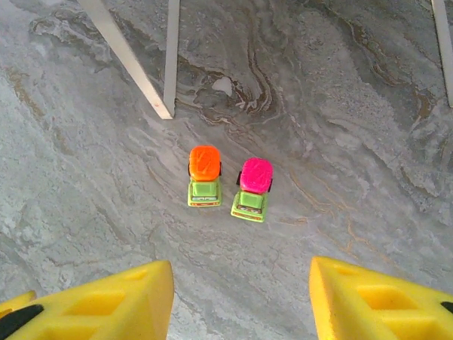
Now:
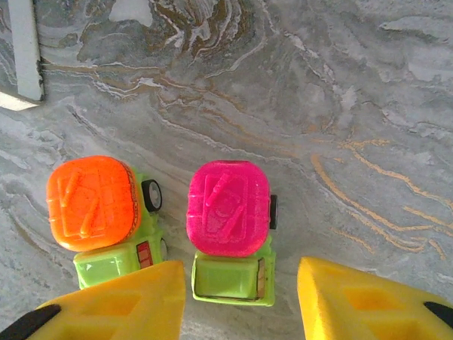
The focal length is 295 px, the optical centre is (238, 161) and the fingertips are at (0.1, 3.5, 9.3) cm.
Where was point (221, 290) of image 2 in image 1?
[248, 203]
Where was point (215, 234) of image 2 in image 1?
[251, 182]
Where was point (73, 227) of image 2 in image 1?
[200, 169]
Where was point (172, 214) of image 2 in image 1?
[225, 179]
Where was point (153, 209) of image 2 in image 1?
[220, 174]
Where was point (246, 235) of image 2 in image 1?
[262, 184]
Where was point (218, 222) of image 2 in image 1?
[253, 178]
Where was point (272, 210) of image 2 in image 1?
[271, 183]
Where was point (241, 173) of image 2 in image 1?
[264, 163]
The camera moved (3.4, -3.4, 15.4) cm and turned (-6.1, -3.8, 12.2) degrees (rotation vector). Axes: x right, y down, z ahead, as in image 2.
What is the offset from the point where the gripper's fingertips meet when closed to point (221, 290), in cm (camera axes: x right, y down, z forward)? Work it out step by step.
Match in image 1: (248, 203)
Lens distortion: small
Without the rotation = (248, 203) rotated by (6.1, 3.8, -12.2) degrees = (273, 167)
Parallax in y = 167 − 290 = -123 px
Pixels from centre = 167 − 161 = 6 px
Depth = (focal length × move down − pixels from centre × move ahead) ÷ parallax = (295 × (-3.4) − 6 × 15.4) ÷ (-123) = (-1003 − 92.4) ÷ (-123) = -1095.4 ÷ (-123) = 8.9 cm
Right of the camera = (x − centre x) × depth ÷ focal length = (221 − 238) × 8.9 ÷ 295 = -0.5 cm
Down from the camera = (y − centre y) × depth ÷ focal length = (290 − 161) × 8.9 ÷ 295 = 3.9 cm
Offset = (right, down, depth) − fingertips = (-0.5, 3.9, 8.9) − (0.1, 3.5, 9.3) = (-0.6, 0.4, -0.4) cm
If I closed now, would that point be between the fingertips? yes
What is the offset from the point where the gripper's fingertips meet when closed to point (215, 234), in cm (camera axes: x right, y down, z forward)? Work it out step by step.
Match in image 1: (251, 182)
Lens distortion: small
Without the rotation = (251, 182) rotated by (6.1, 3.8, -12.2) degrees = (271, 145)
Parallax in y = 145 − 234 = -89 px
Pixels from centre = 145 − 161 = -16 px
Depth = (focal length × move down − pixels from centre × move ahead) ÷ parallax = (295 × (-3.4) − (-16) × 15.4) ÷ (-89) = (-1003 − (-246.4)) ÷ (-89) = -756.6 ÷ (-89) = 8.5 cm
Right of the camera = (x − centre x) × depth ÷ focal length = (215 − 238) × 8.5 ÷ 295 = -0.7 cm
Down from the camera = (y − centre y) × depth ÷ focal length = (234 − 161) × 8.5 ÷ 295 = 2.1 cm
Offset = (right, down, depth) − fingertips = (-0.7, 2.1, 8.5) − (0.1, 3.5, 9.3) = (-0.8, -1.4, -0.8) cm
If I closed now, would that point be between the fingertips? maybe
